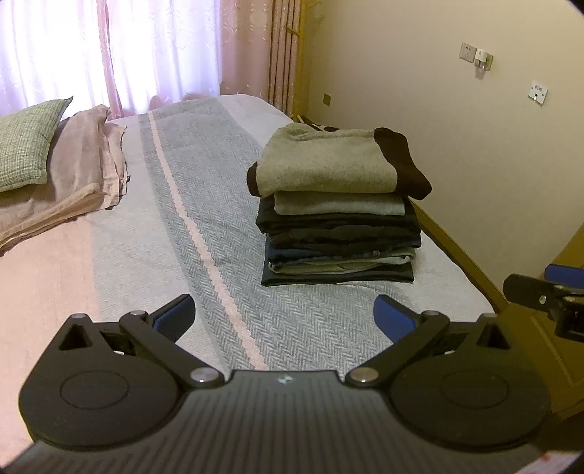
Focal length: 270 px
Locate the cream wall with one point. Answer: (456, 128)
